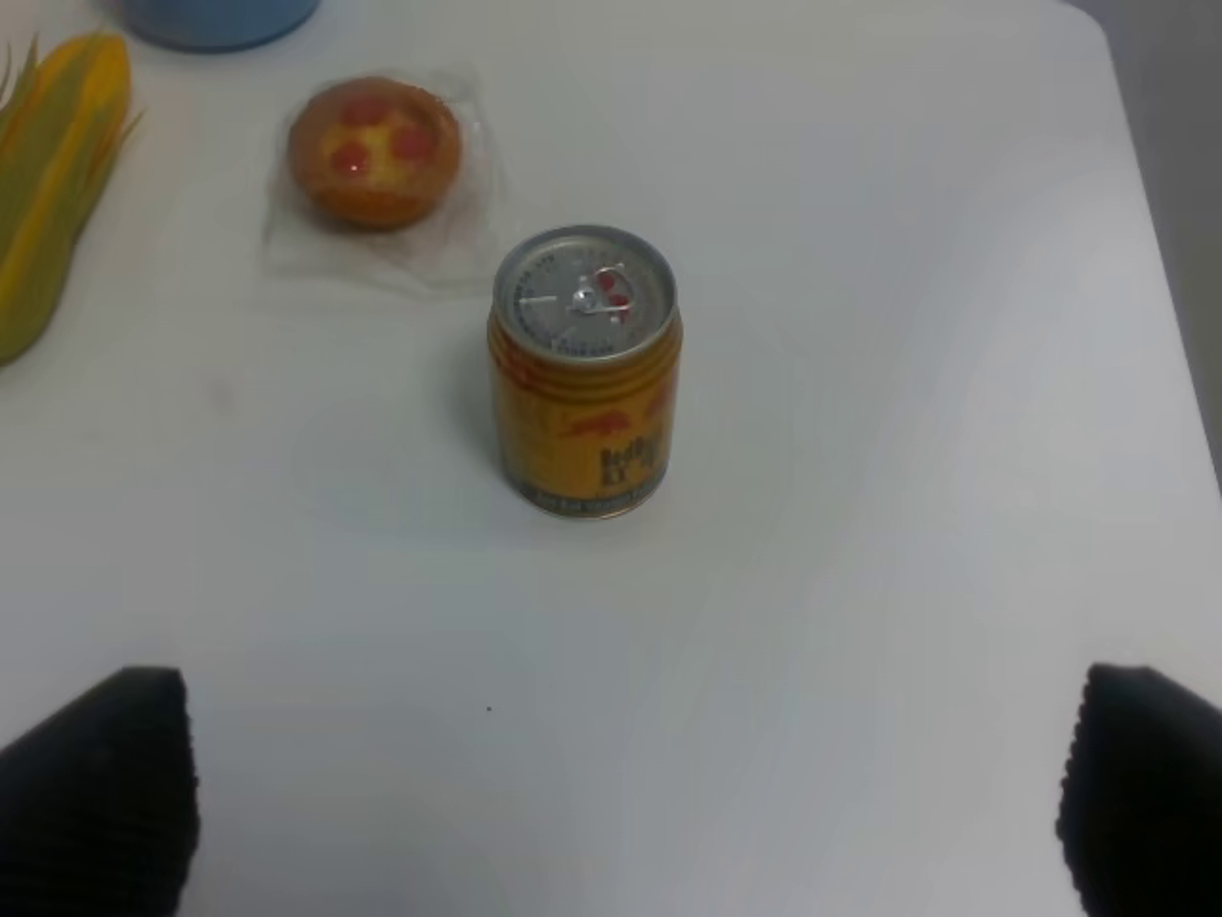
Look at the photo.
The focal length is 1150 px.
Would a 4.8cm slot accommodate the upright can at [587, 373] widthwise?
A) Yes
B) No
B)
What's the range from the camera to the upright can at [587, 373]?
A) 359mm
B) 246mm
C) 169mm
A)
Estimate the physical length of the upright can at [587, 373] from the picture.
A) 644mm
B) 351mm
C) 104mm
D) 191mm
C)
